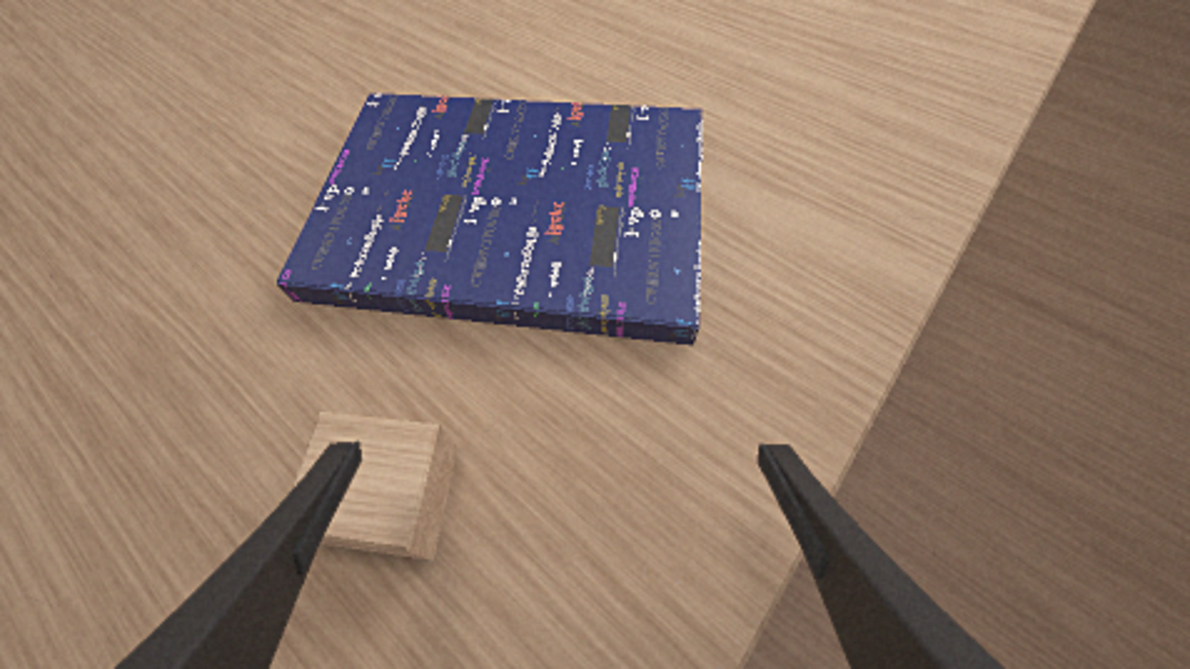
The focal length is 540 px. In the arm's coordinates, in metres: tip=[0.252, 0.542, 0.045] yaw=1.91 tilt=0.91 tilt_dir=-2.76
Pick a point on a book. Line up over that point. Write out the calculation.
Book: at (512, 215)
Where the gripper would land if lowered vertically: (571, 503)
Offset right in the image ≈ -0.024 m
Offset up in the image ≈ 0.119 m
Image right, in the arm's axes = (cos(yaw), sin(yaw)) = (cos(1.91), sin(1.91)) = (-0.333, 0.943)
Image up, in the arm's axes = (-sin(yaw), cos(yaw)) = (-0.943, -0.333)
Move = offset right * image right + offset up * image up = -0.024 * (-0.333, 0.943) + 0.119 * (-0.943, -0.333) = (-0.104, -0.062) m
Goal = tip + move = (0.252, 0.542) + (-0.104, -0.062) = (0.148, 0.480) m
Length of the move = sqrt((-0.104)^2 + (-0.062)^2) = 0.121 m
Lined up already (within 0.02 m)? 0.121 >= 0.02, so no
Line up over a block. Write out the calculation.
Block: at (387, 483)
Where the gripper would land if lowered vertically: (571, 503)
Offset right in the image ≈ -0.057 m
Offset up in the image ≈ 0.001 m
Image right, in the arm's axes = (cos(yaw), sin(yaw)) = (cos(1.91), sin(1.91)) = (-0.333, 0.943)
Image up, in the arm's axes = (-sin(yaw), cos(yaw)) = (-0.943, -0.333)
Move = offset right * image right + offset up * image up = -0.057 * (-0.333, 0.943) + 0.001 * (-0.943, -0.333) = (0.018, -0.054) m
Goal = tip + move = (0.252, 0.542) + (0.018, -0.054) = (0.270, 0.488) m
Length of the move = sqrt(0.018^2 + (-0.054)^2) = 0.057 m
Lined up already (within 0.02 m)? 0.057 >= 0.02, so no
